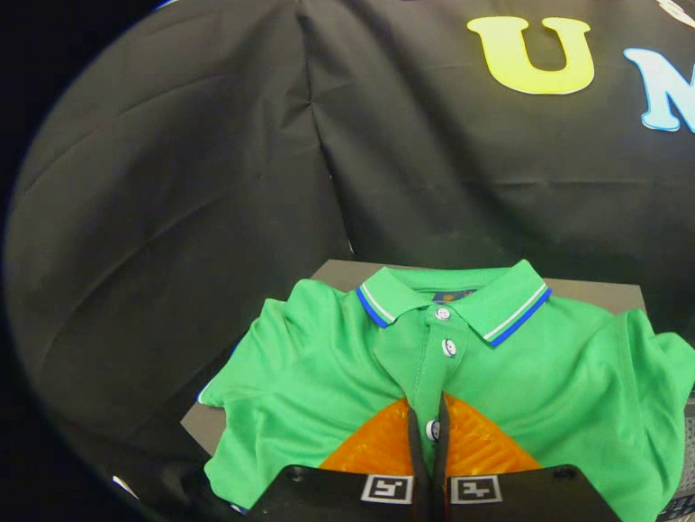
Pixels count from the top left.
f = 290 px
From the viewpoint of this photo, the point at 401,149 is 73.5 cm away.
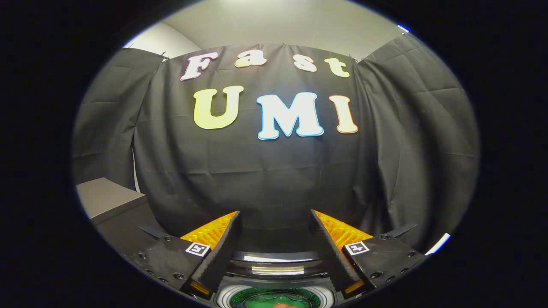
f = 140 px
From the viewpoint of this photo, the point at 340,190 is 74.7 cm away.
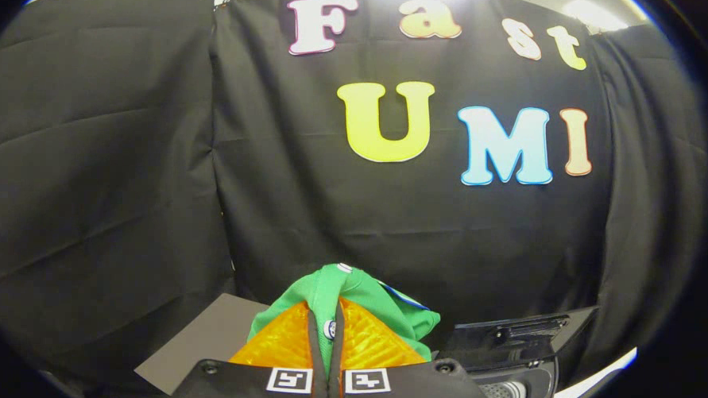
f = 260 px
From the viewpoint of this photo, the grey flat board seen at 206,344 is 32.5 cm away.
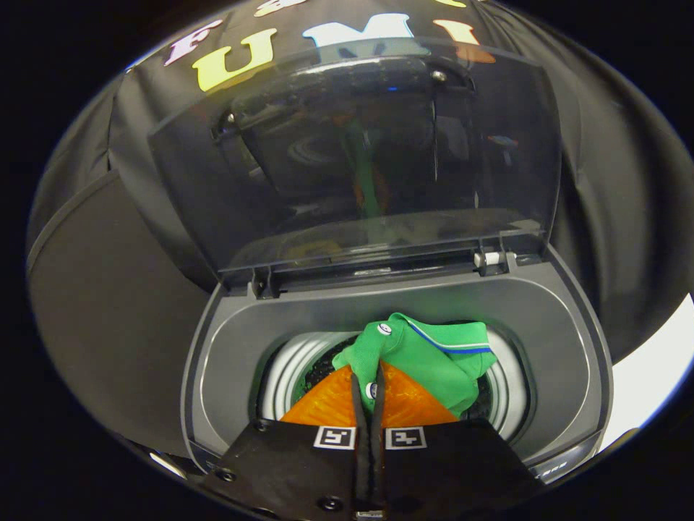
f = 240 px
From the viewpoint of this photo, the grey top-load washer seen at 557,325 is 14.3 cm away.
